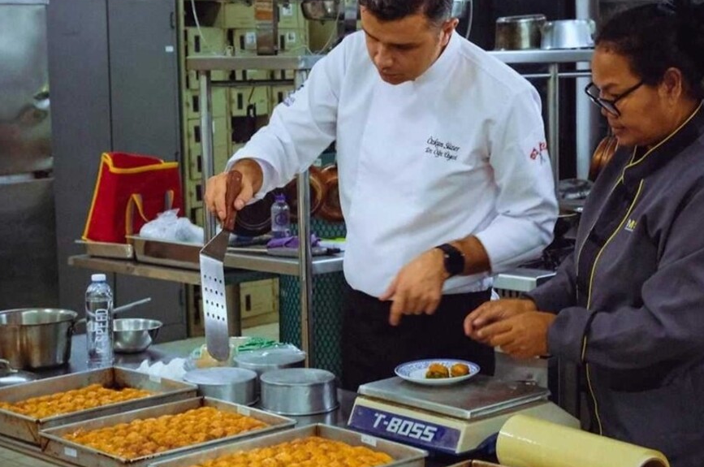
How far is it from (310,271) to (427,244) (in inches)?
43.4

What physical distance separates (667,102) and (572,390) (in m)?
1.81

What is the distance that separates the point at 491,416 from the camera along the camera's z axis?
2357 mm

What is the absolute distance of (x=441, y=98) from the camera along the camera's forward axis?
9.43 feet

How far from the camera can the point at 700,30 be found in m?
2.26

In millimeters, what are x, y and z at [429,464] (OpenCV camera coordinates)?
(134, 399, 2326)

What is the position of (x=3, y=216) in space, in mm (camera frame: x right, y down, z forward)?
(-1791, -88, 6965)

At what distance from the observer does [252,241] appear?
439 centimetres

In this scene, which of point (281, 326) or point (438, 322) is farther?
point (281, 326)

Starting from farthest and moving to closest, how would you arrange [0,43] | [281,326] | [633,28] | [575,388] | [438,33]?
[0,43], [281,326], [575,388], [438,33], [633,28]

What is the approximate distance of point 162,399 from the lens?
274 cm

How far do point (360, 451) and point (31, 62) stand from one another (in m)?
5.07

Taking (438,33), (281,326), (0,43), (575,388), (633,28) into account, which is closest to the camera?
(633,28)

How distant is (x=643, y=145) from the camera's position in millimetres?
2344

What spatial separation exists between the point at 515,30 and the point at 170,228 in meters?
1.41

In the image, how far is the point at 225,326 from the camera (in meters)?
2.89

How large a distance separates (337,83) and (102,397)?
2.87ft

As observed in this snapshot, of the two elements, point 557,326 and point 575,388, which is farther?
point 575,388

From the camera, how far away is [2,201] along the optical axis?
6934 mm

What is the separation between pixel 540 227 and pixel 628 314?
598 mm

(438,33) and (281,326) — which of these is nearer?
(438,33)

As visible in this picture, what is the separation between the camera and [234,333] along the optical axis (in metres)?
4.89

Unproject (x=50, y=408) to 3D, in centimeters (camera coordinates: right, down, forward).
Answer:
(-60, 35, 271)
